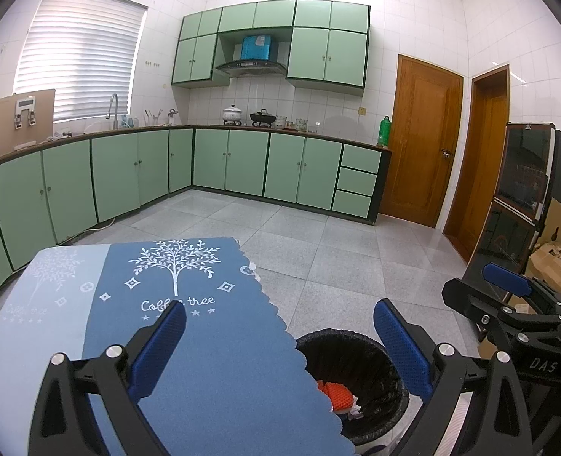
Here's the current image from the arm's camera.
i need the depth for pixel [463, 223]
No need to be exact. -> Roughly 2.1m.
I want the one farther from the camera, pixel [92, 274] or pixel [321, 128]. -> Pixel [321, 128].
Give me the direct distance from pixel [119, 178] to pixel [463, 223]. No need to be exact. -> Roughly 3.5m.
